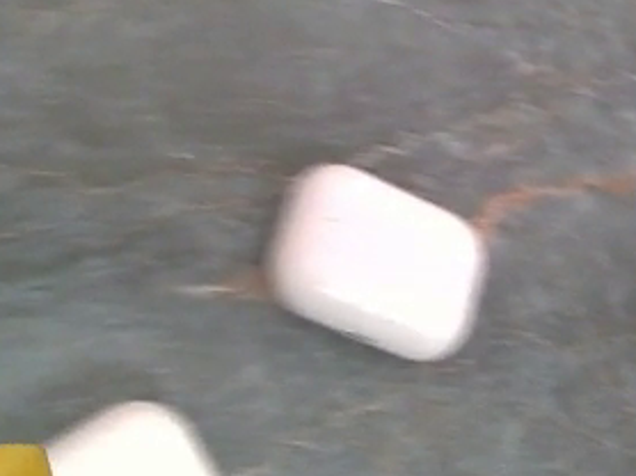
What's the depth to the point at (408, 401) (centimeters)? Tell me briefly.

Measured from the camera, the point at (408, 401) is 25.7 cm away.

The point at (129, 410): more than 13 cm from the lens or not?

Yes.

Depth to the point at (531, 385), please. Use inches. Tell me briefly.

Relative to the camera, the point at (531, 385) sits at a depth of 10.8 in.

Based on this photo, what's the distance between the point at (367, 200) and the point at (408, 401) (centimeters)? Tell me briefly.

Measured point to point, the point at (367, 200) and the point at (408, 401) are 5.8 cm apart.

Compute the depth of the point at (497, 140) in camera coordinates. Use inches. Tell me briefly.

Relative to the camera, the point at (497, 140) sits at a depth of 11.7 in.

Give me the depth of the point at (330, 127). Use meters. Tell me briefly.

The z-distance from the camera to the point at (330, 127) is 0.275 m.

